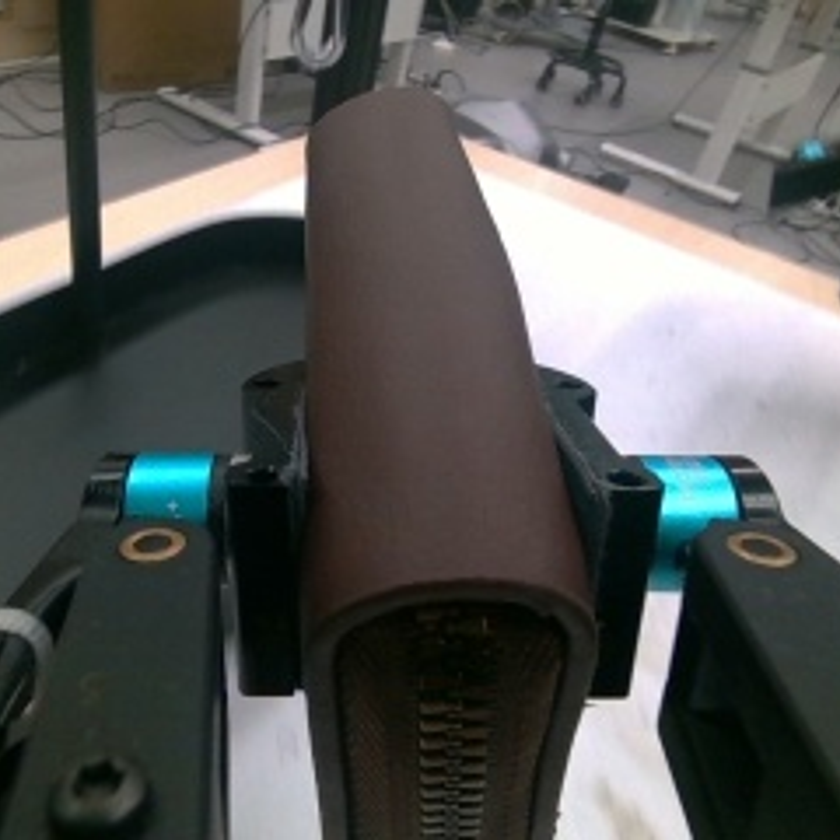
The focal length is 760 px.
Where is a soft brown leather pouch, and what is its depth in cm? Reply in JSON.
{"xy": [449, 621], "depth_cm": 7.5}
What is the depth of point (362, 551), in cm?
7.8
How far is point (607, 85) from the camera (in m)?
3.311
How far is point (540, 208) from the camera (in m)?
0.544
